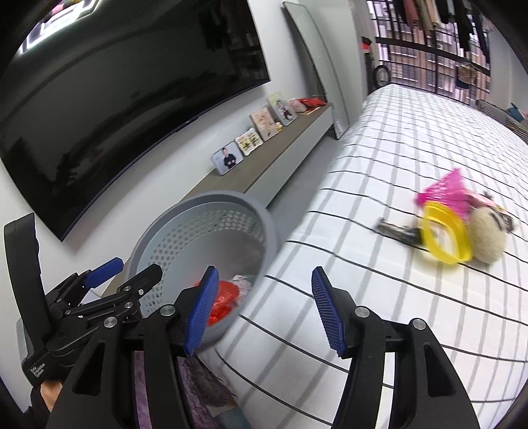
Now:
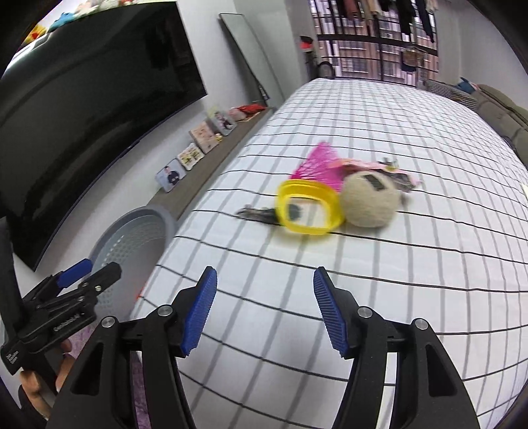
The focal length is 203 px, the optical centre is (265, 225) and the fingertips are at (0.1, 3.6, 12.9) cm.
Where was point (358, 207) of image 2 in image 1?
[487, 245]
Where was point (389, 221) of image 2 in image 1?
[498, 259]
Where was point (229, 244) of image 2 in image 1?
[370, 262]
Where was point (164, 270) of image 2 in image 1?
[284, 285]
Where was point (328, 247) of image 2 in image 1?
[457, 277]
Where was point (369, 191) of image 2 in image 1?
[495, 231]
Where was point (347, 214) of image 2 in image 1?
[476, 248]
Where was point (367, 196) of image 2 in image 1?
[494, 235]
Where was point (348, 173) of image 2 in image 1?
[468, 204]
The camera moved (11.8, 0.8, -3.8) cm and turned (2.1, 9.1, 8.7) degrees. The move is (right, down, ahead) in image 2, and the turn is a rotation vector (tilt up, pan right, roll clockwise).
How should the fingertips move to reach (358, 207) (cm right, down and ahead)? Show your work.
In image 1: (487, 245)
Lens distortion: too large to triangulate
Depth by eye: about 18.0 cm
Right of the camera: about 8.9 cm
Down from the camera: about -1.6 cm
From the fingertips = (right, down, depth) - fingertips = (8.9, -1.6, 18.0) - (0.1, 3.6, 12.9) = (8.8, -5.2, 5.1) cm
Between the fingers? no
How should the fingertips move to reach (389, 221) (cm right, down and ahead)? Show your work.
In image 1: (498, 259)
Lens distortion: too large to triangulate
Depth by eye: about 18.4 cm
Right of the camera: about 12.9 cm
Down from the camera: about -0.4 cm
From the fingertips = (right, down, depth) - fingertips = (12.9, -0.4, 18.4) - (0.1, 3.6, 12.9) = (12.8, -4.0, 5.5) cm
Between the fingers? no
